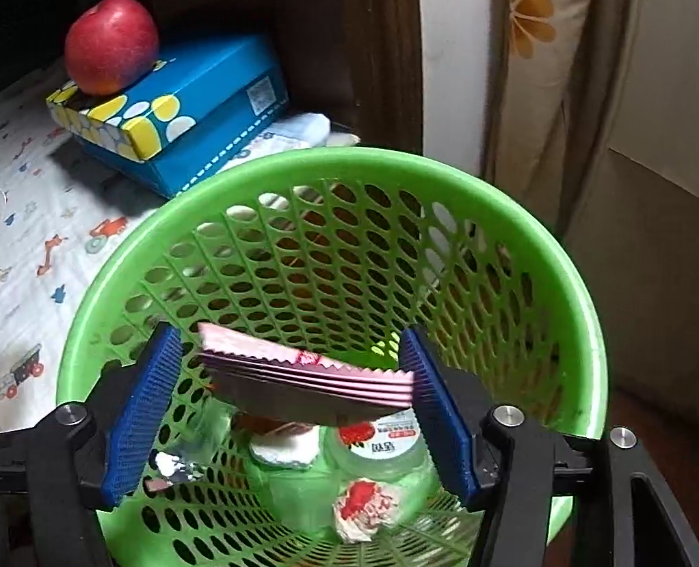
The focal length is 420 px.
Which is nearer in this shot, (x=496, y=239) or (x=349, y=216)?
(x=496, y=239)

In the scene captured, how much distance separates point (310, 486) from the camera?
13.74 inches

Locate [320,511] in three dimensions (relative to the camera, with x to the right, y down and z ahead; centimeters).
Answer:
(-1.9, 20.3, 33.5)

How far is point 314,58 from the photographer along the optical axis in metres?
0.316

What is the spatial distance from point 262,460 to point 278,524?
6.6cm

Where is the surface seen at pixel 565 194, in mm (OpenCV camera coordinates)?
(457, -168, 786)

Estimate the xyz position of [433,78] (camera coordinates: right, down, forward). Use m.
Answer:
(0.103, -0.230, 0.437)

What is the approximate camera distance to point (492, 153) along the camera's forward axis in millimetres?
696

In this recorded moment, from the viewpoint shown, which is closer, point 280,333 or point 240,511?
point 240,511

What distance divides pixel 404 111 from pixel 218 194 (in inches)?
8.13

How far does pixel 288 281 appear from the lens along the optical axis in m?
0.333

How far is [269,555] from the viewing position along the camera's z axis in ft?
0.717

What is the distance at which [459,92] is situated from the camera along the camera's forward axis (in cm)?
52.5

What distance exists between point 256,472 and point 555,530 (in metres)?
0.290

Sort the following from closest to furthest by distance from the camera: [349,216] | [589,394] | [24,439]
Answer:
[24,439], [589,394], [349,216]

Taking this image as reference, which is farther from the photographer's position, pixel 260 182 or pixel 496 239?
pixel 260 182

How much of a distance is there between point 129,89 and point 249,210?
161 mm

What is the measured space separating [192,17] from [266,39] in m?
0.130

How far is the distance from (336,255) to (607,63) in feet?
1.909

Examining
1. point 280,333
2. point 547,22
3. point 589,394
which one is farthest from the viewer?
point 547,22

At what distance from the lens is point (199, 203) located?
0.250m

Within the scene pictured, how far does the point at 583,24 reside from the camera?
1.364 feet

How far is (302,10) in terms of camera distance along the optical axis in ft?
0.926
